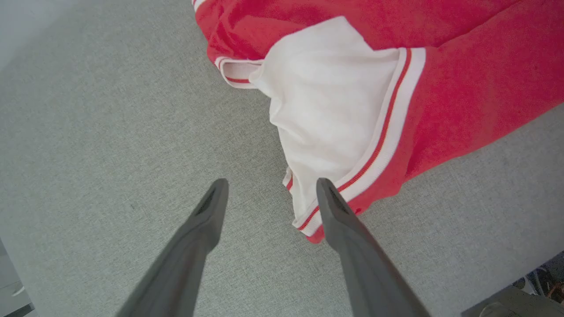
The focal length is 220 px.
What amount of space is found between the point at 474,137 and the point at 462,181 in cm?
3.8

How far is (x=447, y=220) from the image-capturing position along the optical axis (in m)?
0.179

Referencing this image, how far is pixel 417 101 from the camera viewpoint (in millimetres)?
167

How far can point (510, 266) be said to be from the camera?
0.585 ft

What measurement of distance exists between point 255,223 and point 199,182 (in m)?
0.062

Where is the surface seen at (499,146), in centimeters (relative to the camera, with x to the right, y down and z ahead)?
(18.3, -0.4, 17.2)

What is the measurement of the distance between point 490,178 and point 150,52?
0.326 metres

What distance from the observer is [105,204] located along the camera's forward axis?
0.207 meters

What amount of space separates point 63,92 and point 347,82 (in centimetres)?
29.1

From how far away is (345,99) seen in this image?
6.57 inches

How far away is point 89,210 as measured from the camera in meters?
0.209

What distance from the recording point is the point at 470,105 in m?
0.168

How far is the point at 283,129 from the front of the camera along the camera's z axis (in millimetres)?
171

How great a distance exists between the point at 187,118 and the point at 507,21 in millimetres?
287

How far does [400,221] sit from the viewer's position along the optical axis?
18.3 centimetres

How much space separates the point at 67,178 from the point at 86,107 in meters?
0.077

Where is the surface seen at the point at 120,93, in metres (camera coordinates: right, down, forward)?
(-0.158, -0.058, 0.210)

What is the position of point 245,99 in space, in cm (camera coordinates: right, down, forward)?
(-3.1, -4.7, 19.3)
